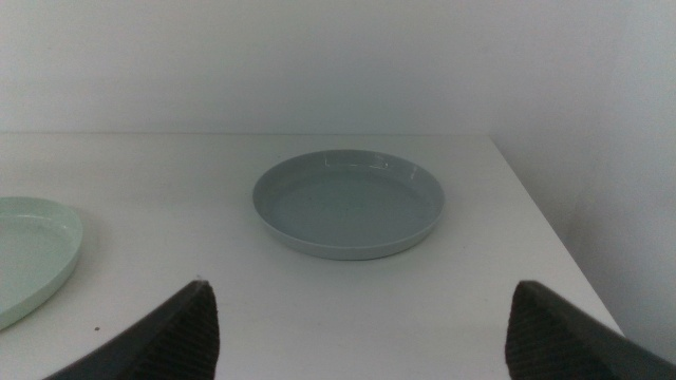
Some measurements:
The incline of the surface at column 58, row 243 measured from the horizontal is 2°.
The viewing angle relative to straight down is 60°.
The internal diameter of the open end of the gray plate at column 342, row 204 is 174 millimeters.
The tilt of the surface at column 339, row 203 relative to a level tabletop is 2°.
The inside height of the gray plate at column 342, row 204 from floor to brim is 17 millimeters.
